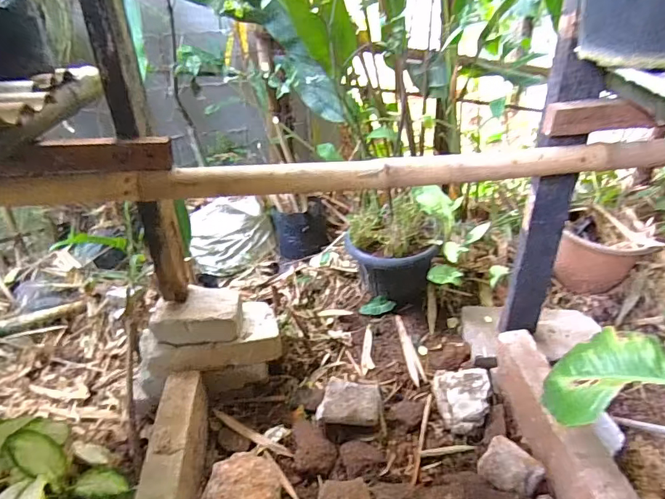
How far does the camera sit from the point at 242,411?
3.674 feet

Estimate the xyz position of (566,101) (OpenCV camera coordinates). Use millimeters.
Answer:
(470, -298, 909)

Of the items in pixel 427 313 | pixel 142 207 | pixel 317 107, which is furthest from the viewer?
pixel 317 107

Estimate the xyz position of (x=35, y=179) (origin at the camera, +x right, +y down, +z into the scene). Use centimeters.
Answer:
(-55.1, -13.0, 83.9)

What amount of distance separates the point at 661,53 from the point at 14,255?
1.876 m

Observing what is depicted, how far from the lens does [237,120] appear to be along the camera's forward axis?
1991 millimetres

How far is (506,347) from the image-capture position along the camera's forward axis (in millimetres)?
1057

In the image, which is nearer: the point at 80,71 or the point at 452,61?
the point at 80,71

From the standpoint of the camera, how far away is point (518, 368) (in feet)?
3.318

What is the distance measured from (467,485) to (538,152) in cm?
69.3

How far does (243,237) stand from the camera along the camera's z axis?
155.9 cm

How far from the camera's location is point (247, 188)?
2.825ft

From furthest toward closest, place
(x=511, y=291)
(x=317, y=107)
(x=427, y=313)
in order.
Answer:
1. (x=317, y=107)
2. (x=427, y=313)
3. (x=511, y=291)

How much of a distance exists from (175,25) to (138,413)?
1159 mm

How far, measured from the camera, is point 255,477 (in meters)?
0.915

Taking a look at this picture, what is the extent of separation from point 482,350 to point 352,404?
381 mm

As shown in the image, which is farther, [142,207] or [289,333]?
[289,333]

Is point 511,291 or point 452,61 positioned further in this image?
point 452,61

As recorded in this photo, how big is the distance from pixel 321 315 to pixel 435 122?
0.843 meters

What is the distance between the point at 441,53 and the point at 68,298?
1443mm

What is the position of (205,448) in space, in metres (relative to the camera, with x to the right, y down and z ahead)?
(-0.291, 0.458, 1.040)

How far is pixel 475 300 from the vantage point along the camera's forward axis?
1.443 m

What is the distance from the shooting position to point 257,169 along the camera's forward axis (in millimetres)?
856
